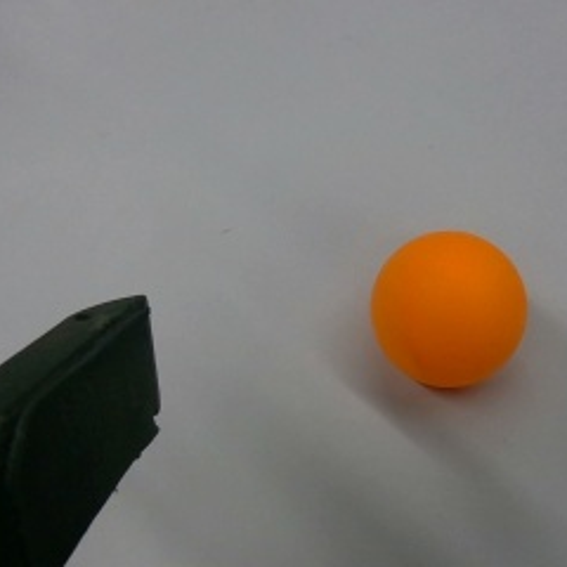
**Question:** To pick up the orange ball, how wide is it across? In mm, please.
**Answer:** Just about 38 millimetres.

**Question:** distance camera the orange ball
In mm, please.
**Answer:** 119 millimetres, roughly.

